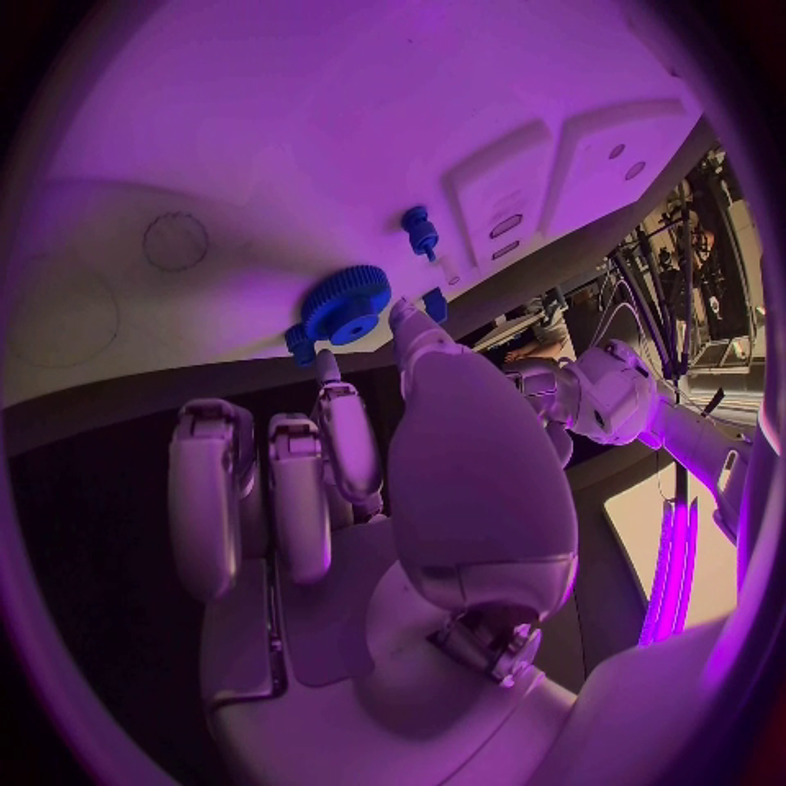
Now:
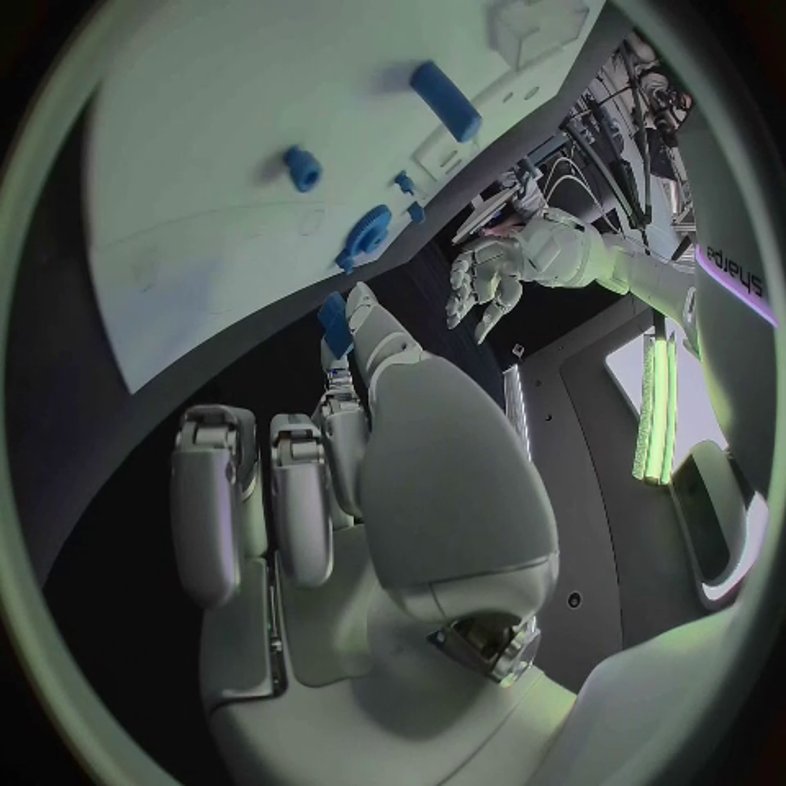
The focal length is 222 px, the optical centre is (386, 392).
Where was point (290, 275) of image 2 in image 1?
[198, 332]
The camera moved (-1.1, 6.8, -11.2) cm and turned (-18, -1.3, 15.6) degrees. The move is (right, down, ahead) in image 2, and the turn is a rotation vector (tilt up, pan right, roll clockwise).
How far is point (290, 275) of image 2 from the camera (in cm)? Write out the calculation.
Same point in image 1: (198, 332)
Lens distortion: too large to triangulate
Depth by eye ≈ 20.1 cm
